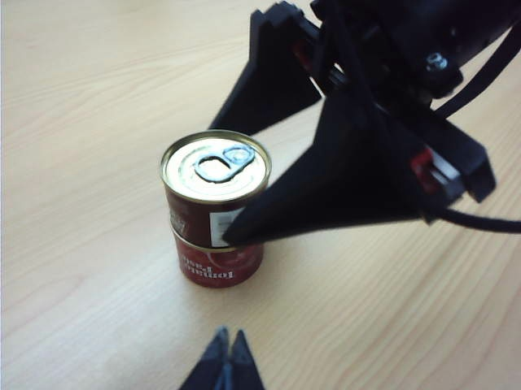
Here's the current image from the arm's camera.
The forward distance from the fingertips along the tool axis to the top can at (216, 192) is 0.087 m.
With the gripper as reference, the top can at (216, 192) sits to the left.
